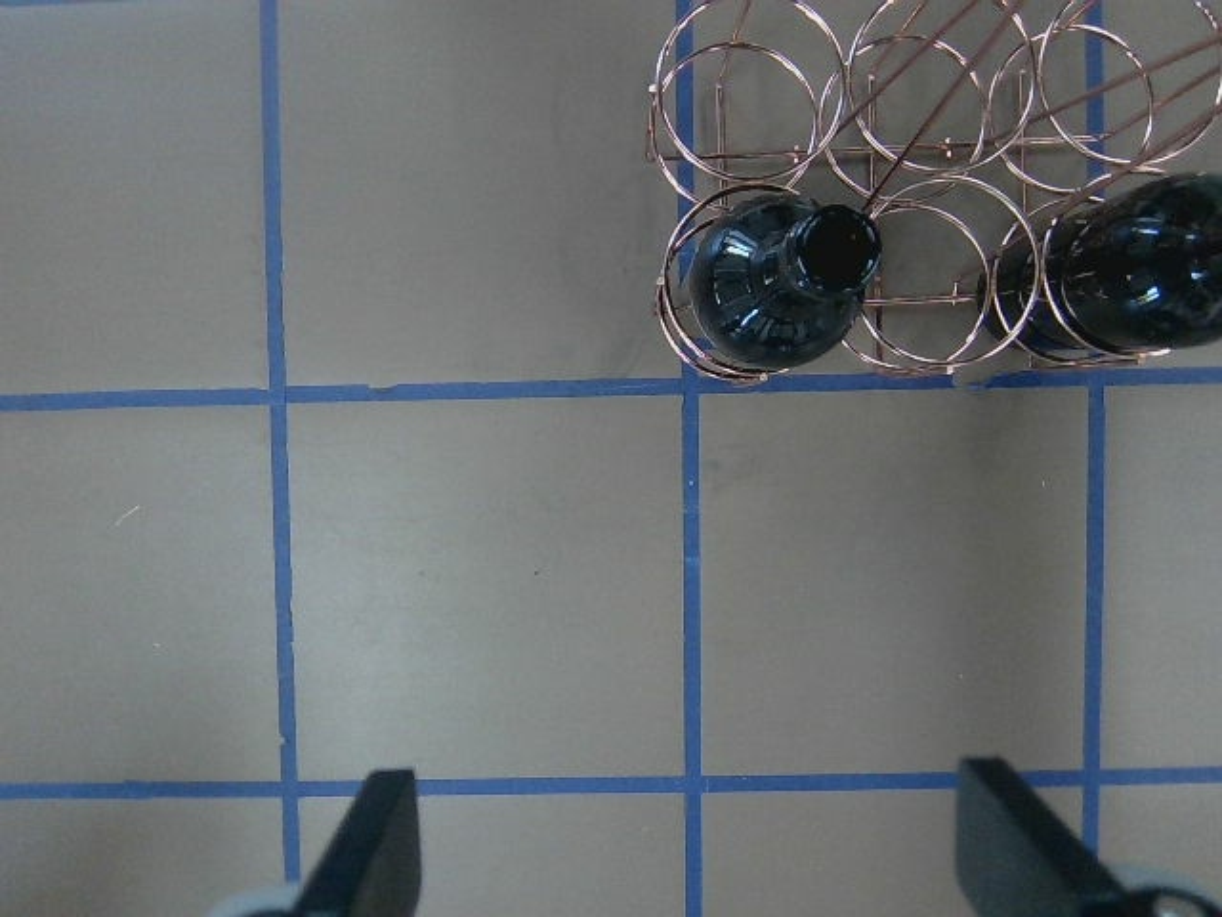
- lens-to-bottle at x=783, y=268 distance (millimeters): 279
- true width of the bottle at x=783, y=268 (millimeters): 69
